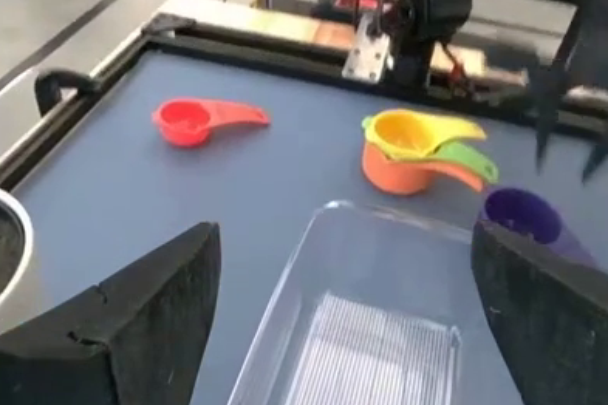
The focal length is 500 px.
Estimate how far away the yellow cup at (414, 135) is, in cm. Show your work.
Physical size ~ 12.3 cm
Opposite edges: (365, 135), (485, 135)
Size in the image = 485 - 365 = 120 px
Depth = focal length * physical size / size in the image = 500 * 12.3 / 120 = 51.2 cm
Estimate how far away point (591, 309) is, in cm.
6.9
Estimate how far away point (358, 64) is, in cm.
68.5
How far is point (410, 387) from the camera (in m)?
0.374
